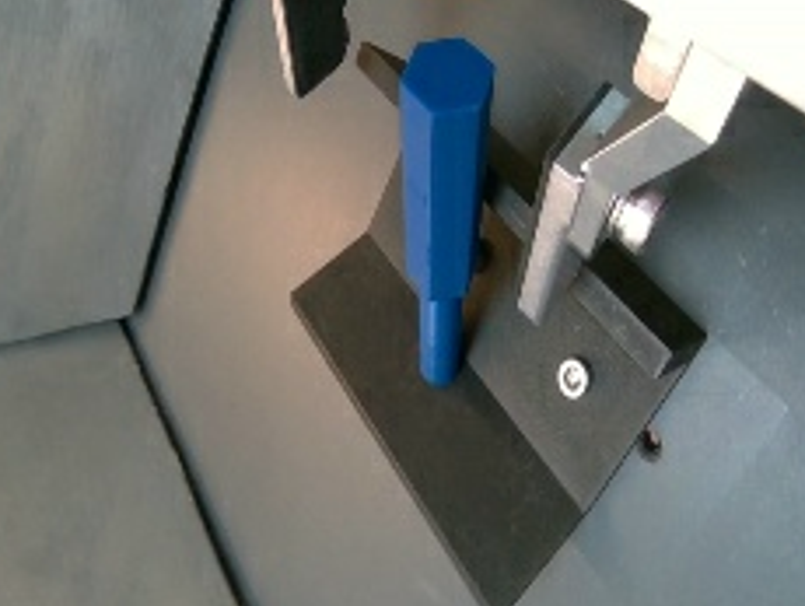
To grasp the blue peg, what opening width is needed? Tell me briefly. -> Looks like 0.8 inches.
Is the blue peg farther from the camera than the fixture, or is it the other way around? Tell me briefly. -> The fixture lies farther out.
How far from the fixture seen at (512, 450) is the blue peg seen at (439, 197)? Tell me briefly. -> Best guess: 3.4 inches.
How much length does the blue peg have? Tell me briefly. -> around 3.9 inches
